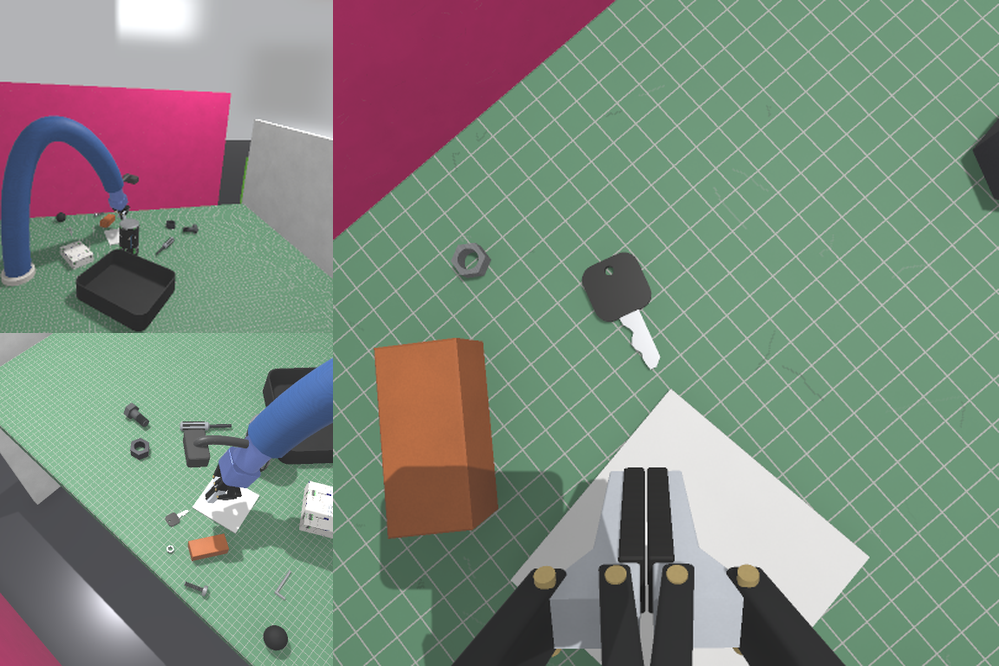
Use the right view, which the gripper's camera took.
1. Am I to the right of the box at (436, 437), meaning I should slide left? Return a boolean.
true
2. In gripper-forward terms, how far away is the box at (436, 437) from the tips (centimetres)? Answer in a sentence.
Along the gripper's pointing direction, the box at (436, 437) lies ahead of the fingertips by 3 cm.
